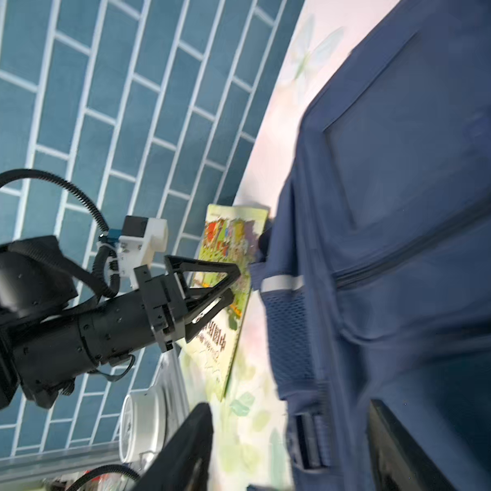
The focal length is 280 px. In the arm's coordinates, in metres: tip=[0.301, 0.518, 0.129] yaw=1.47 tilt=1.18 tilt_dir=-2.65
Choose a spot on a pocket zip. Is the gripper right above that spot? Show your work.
Pocket zip: pixel (434, 231)
Where the gripper would land: (388, 406)
Offset right in the picture ~ 0.038 m
Offset up in the picture ~ 0.068 m
Picture right, in the arm's axes = (cos(yaw), sin(yaw)) = (cos(1.47), sin(1.47)) = (0.101, 0.995)
Picture up, in the arm's axes = (-sin(yaw), cos(yaw)) = (-0.995, 0.101)
Move = offset right * picture right + offset up * picture up = 0.038 * (0.101, 0.995) + 0.068 * (-0.995, 0.101) = (-0.064, 0.045) m
Target = tip + move = (0.301, 0.518) + (-0.064, 0.045) = (0.237, 0.563) m
Distance to move = sqrt((-0.064)**2 + 0.045**2) = 0.078 m
Lined up (within 0.02 m)? 0.078 >= 0.02, so no
